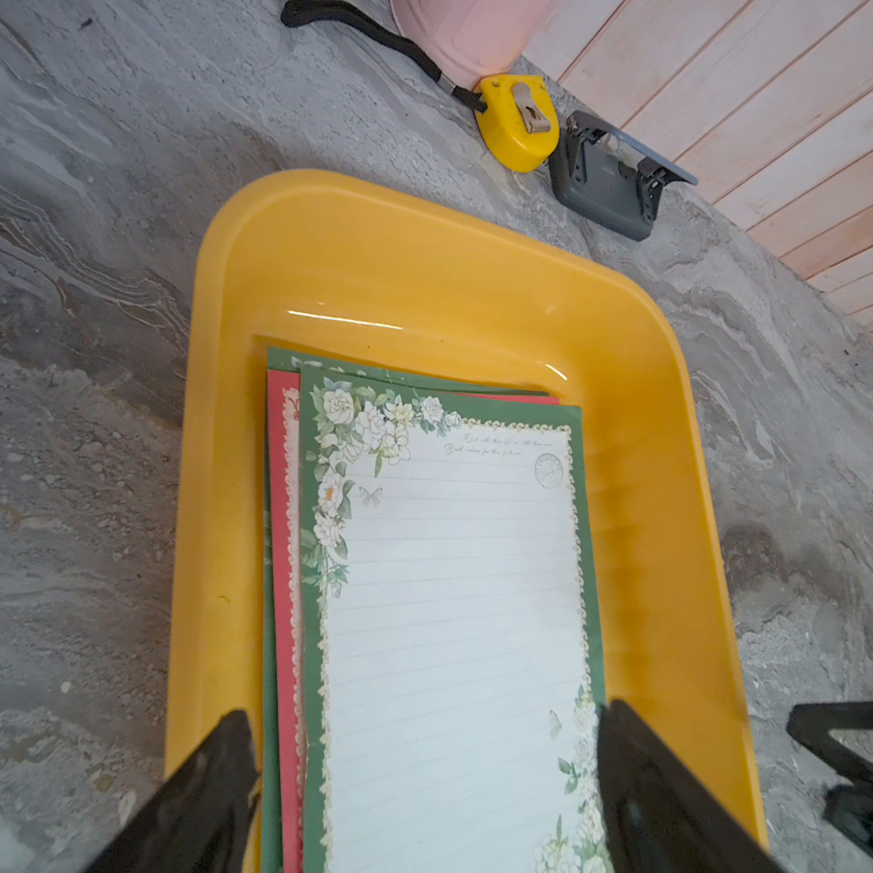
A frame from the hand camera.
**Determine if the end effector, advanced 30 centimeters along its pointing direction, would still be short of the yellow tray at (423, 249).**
No.

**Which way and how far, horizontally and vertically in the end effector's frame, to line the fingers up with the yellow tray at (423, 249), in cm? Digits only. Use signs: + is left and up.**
(0.2, 6.4)

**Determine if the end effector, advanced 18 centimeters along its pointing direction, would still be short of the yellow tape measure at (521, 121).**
Yes.

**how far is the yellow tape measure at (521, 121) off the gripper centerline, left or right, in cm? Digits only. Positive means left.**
-6.0

